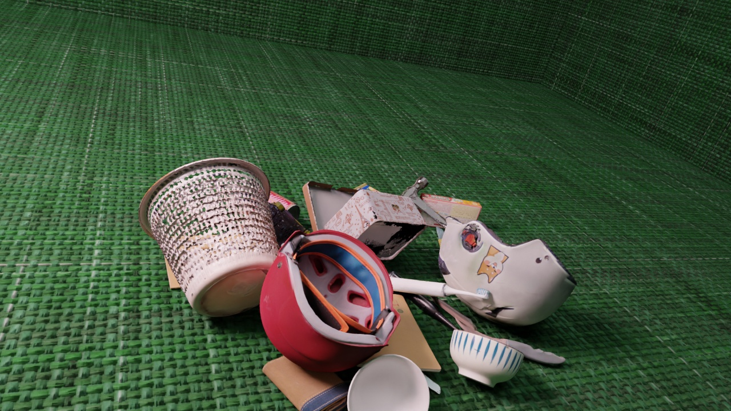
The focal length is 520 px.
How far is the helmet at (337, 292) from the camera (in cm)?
79.2
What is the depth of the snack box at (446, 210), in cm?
130.7
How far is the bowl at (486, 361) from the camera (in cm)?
84.5
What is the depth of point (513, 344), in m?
0.909
